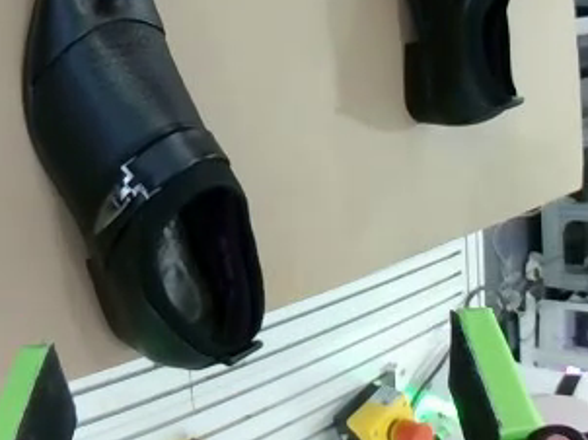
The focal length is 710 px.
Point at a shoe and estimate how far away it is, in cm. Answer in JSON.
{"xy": [139, 172], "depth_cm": 37.1}
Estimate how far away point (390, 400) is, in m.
0.786
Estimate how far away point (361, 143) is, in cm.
60.7
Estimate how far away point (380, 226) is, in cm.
62.7
